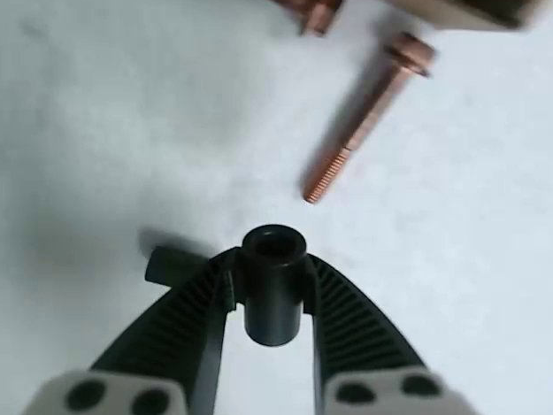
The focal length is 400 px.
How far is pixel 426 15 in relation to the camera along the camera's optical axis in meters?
0.13

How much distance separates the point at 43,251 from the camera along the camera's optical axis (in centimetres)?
19.7

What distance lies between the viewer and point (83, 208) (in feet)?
0.61

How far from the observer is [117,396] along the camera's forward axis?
0.235 ft

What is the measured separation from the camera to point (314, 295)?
0.11 m

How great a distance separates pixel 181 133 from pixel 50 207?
0.07 metres

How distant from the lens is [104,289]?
0.670ft

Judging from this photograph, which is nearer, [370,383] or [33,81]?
[370,383]

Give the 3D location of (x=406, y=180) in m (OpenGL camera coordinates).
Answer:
(0.056, 0.012, -0.169)

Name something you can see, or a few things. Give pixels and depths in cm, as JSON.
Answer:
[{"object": "long copper-coloured threaded bolt", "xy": [367, 119], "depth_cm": 15.0}, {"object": "short black cylindrical sleeve", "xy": [274, 300], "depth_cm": 12.5}]

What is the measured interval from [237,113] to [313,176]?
0.04m

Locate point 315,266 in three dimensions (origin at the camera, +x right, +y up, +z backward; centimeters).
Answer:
(1.2, -1.9, -12.5)

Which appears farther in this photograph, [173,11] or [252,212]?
[252,212]

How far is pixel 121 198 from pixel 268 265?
0.10m

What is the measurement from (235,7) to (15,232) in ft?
0.48

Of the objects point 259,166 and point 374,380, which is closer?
point 374,380

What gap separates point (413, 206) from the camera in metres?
0.17

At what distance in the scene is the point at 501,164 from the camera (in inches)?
6.42
